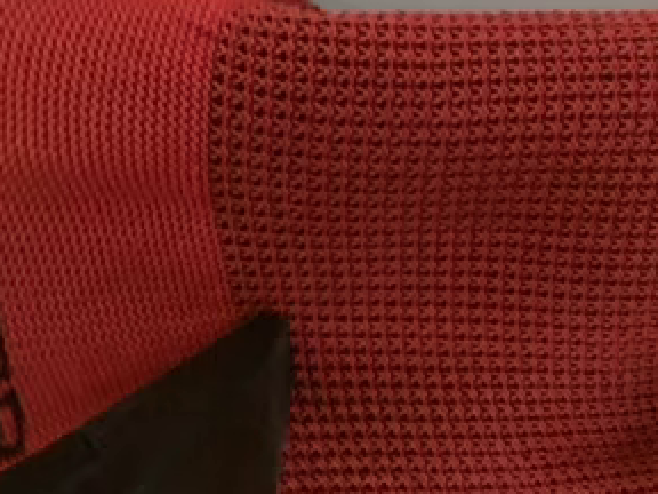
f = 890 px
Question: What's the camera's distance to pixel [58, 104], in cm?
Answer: 10.9 cm.

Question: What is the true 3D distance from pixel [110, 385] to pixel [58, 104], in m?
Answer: They're about 0.035 m apart.

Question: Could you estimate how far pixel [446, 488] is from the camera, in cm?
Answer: The camera is 10.7 cm from pixel [446, 488].

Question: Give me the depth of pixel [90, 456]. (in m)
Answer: 0.071 m, roughly.

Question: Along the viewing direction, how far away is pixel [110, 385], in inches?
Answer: The depth is 4.5 in.

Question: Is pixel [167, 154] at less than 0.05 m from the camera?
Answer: no

